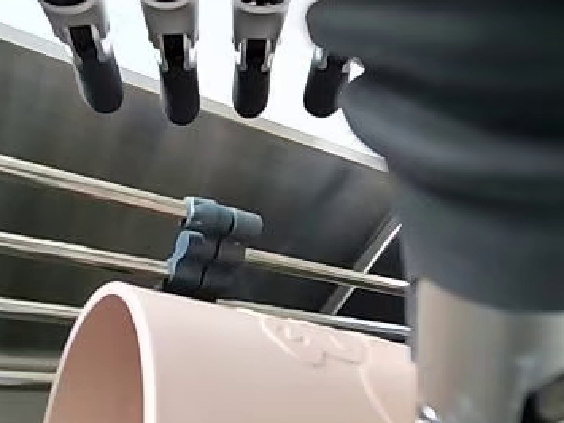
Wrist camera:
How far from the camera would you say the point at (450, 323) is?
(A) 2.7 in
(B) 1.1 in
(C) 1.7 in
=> A
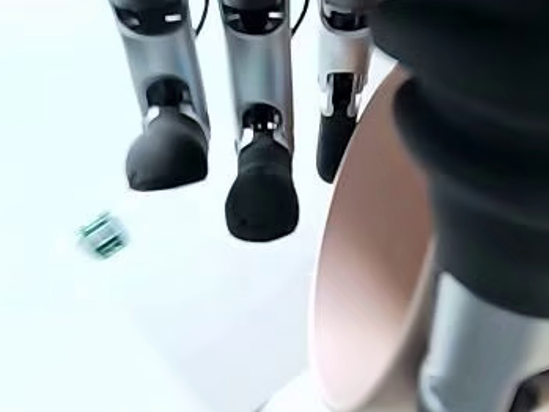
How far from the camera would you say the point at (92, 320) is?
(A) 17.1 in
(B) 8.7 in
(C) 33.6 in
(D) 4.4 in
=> C
